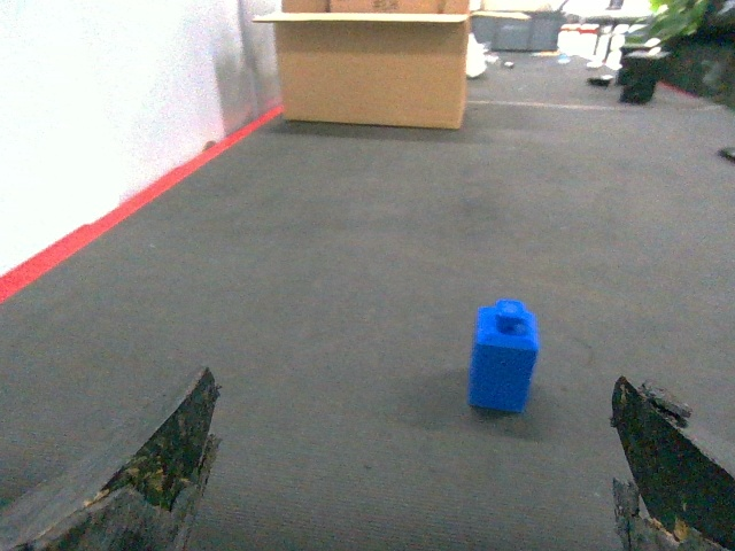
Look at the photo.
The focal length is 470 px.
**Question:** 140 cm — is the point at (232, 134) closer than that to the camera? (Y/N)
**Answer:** Y

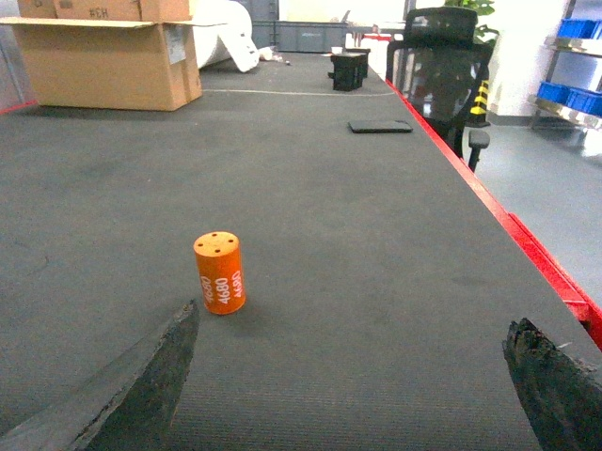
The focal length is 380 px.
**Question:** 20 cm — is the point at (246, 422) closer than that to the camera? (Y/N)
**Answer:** N

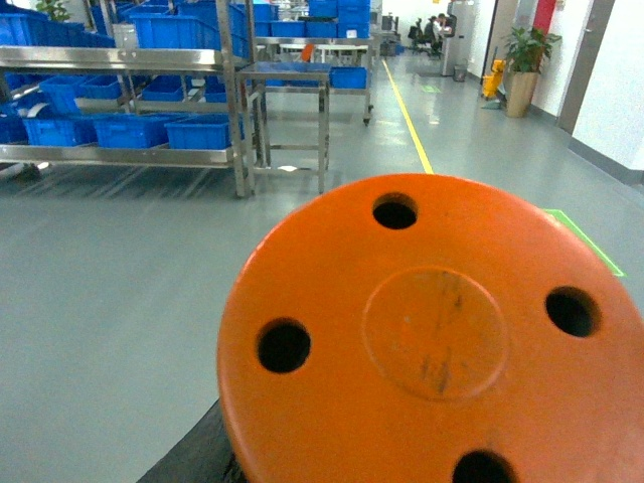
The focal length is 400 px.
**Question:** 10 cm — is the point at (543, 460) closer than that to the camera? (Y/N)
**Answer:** Y

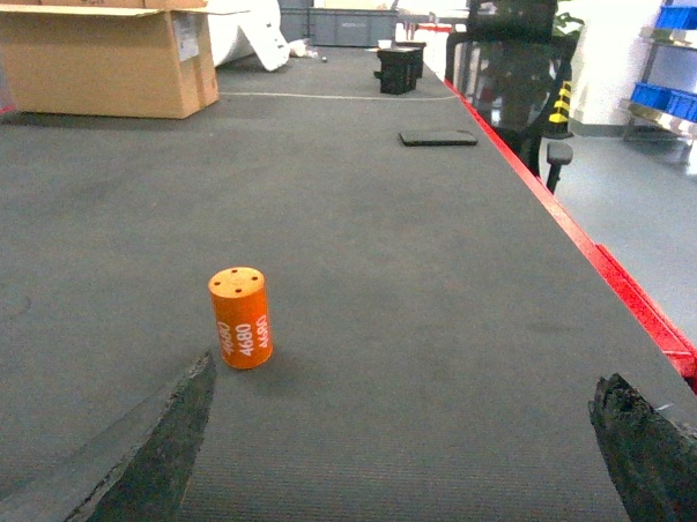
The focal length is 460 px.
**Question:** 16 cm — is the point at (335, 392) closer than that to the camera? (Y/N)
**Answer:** N

